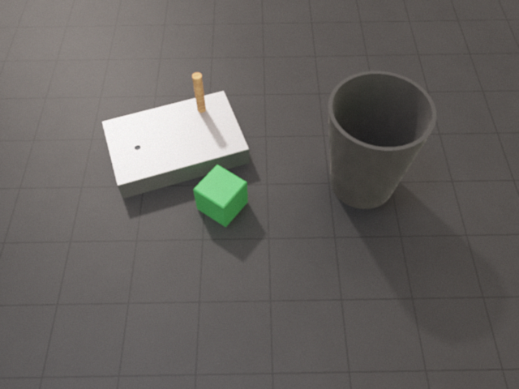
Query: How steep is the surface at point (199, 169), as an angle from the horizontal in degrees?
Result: 90 deg
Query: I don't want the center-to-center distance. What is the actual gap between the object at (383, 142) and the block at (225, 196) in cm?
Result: 7.0 cm
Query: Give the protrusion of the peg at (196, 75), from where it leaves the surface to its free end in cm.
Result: 4.2 cm
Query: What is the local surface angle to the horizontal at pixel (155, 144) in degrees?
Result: 0 deg
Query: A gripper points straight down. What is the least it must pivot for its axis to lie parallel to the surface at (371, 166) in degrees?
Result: 7 deg
